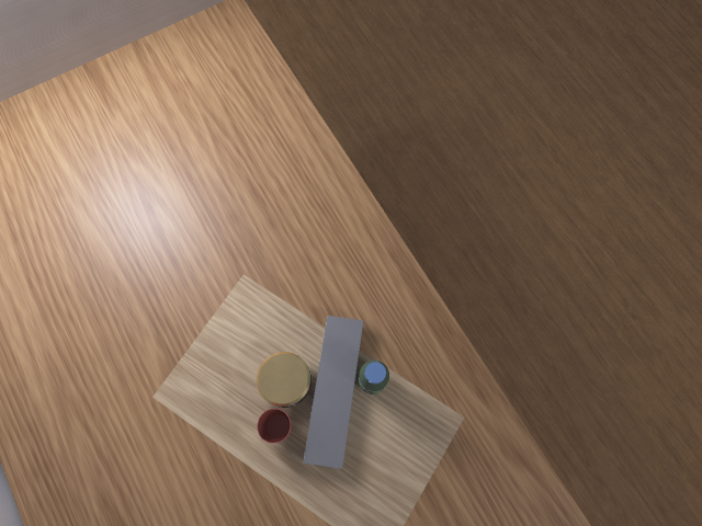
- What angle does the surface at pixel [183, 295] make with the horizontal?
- 0°
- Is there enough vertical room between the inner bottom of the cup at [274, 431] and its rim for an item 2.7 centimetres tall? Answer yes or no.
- Yes
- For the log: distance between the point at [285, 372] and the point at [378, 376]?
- 16.1 centimetres
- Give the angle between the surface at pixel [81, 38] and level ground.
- 90°
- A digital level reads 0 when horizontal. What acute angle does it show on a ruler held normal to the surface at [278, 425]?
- 90°
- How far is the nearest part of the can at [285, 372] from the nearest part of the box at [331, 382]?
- 0.9 centimetres
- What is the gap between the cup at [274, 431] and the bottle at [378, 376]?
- 11.9 centimetres
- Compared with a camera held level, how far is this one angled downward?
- 72°
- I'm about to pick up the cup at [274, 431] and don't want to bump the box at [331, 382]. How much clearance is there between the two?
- 2.6 centimetres
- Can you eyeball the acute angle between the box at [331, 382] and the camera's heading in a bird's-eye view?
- 8°
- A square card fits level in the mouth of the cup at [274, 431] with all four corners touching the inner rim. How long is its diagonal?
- 4.8 centimetres
